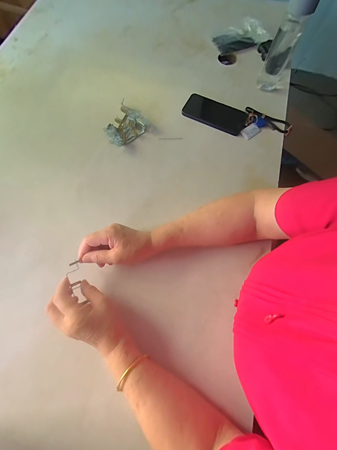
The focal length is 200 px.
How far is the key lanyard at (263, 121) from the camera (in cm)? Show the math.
Edges: (245, 110), (292, 128)
True span ≈ 13.1 cm
Apparent span = √((292 - 245)² + (128 - 110)²) = 50 px
Depth = focal length × true span / apparent span = 200 × 13.1 / 50 = 52.4 cm
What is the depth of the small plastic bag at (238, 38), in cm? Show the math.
Edges: (218, 53), (263, 26)
True span ≈ 16.0 cm
Apparent span = √((263 - 218)² + (53 - 26)²) = 52 px
Depth = focal length × true span / apparent span = 200 × 16.0 / 52 = 61.5 cm
